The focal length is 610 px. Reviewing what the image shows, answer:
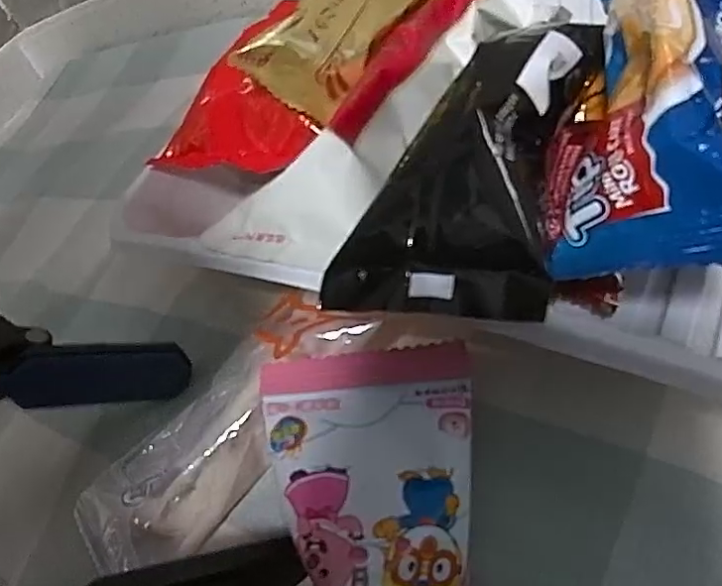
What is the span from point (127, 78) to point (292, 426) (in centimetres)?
35.3

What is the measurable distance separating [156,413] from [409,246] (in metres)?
0.10

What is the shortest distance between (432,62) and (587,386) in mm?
123

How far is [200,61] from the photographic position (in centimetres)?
34.7

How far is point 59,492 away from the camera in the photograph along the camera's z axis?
0.17m

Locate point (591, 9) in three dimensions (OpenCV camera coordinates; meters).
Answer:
(0.094, -0.131, 0.235)

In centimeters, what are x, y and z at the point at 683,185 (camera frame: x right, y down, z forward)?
(6.8, -2.7, 11.9)

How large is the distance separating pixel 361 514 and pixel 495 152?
0.273 feet

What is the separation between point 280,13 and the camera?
0.22 metres

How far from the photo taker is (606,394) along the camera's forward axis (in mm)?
139

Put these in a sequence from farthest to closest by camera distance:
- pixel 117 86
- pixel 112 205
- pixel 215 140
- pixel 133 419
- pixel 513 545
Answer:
pixel 117 86
pixel 112 205
pixel 215 140
pixel 133 419
pixel 513 545

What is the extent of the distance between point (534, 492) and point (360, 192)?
88 mm

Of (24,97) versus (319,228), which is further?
(24,97)

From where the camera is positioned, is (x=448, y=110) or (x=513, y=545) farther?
(x=448, y=110)

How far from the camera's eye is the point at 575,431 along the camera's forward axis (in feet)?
0.45

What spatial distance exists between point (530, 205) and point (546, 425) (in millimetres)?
52

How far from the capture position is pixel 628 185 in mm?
129

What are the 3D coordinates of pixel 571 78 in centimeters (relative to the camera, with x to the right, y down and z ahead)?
(5.7, -6.4, 16.1)

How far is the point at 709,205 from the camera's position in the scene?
0.377ft

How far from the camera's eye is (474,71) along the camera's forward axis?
149 mm

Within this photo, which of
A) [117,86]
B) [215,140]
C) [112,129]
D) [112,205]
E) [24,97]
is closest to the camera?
[215,140]

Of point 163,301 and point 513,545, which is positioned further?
point 163,301

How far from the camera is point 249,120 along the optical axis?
0.647 ft
